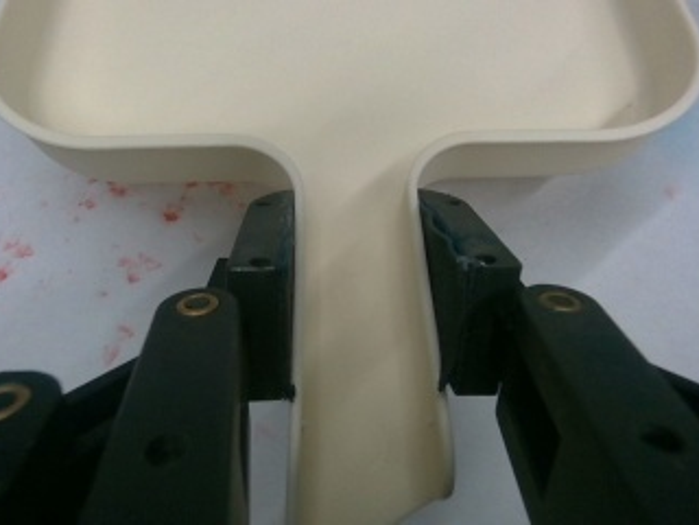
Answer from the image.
**At what distance from the camera does the spot at pixel (162,451) appear? I need it in m. Tell me briefly.**
Approximately 0.048 metres.

**If I drew a straight line from the spot at pixel (461,432) to the spot at pixel (136,71), how long would it be? I need it in m. Tell me briefly.**
They're about 0.133 metres apart.

**quick check: the spot at pixel (407,327) or the spot at pixel (542,462) closer to cam? Tell me briefly.**
The spot at pixel (542,462) is closest.

**Tell me how far into the scene the spot at pixel (461,432) sits, measured from the camera. I need it in m. Tell me briefly.**
The spot at pixel (461,432) sits about 0.130 metres away.

